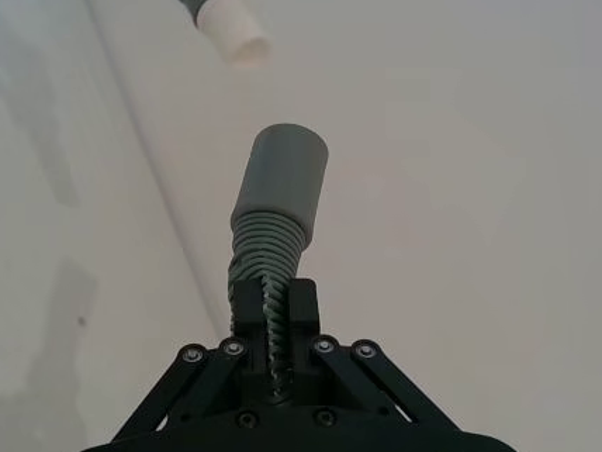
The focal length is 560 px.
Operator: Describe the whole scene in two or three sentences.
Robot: A black two-jaw gripper reaches in from the bottom, with a greenish-grey ribbed hose ending in a smooth grey cylinder between its jaws. Another cylindrical end, whitish and blurry, shows at the top edge. The background is a plain pale surface with a faint diagonal line and soft shadows on the left.
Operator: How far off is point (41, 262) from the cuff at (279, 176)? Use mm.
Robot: 192
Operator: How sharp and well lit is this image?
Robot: The light is dim and even, and the image is a little soft, with the object at the top edge looking blurry.
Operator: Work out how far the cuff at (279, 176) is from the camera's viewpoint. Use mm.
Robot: 175
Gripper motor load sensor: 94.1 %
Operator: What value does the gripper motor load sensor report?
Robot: 94.1 %
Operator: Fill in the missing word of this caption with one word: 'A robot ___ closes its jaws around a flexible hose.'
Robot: Gripper
